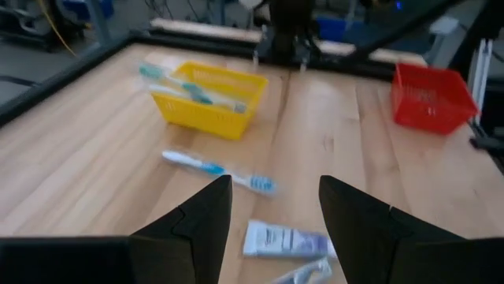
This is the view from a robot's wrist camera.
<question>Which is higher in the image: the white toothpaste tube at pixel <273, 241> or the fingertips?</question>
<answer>The fingertips.</answer>
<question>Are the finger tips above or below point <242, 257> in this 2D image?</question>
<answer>Above.</answer>
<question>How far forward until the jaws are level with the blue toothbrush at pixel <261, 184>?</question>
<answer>17.2 cm.</answer>
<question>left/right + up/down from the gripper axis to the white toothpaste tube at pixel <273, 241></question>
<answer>0.9 cm right, 12.3 cm down.</answer>
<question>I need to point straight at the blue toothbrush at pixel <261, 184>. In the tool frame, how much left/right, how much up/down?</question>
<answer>0.2 cm left, 9.3 cm down.</answer>
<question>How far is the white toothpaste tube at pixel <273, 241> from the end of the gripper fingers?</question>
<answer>16.6 cm.</answer>
